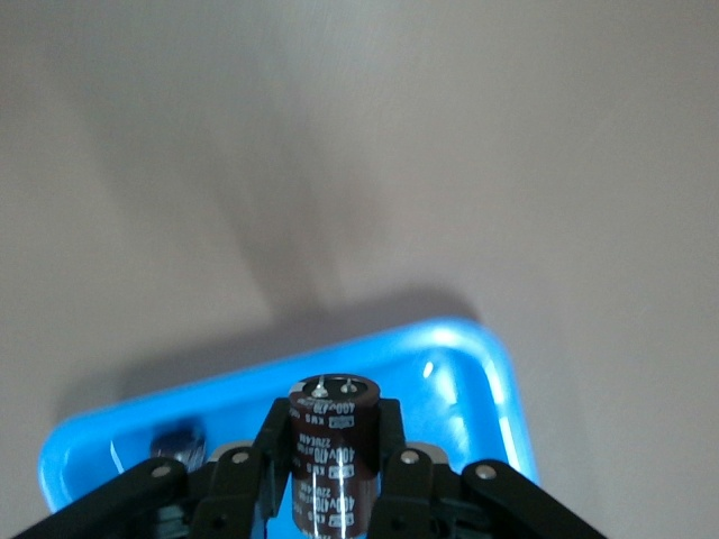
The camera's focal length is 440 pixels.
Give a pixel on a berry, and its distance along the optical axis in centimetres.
can't see any berry
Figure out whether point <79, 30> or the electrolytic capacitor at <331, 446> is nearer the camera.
the electrolytic capacitor at <331, 446>
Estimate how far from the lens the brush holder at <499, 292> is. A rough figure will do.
not in this picture
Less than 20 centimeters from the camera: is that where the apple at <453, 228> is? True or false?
apple not found
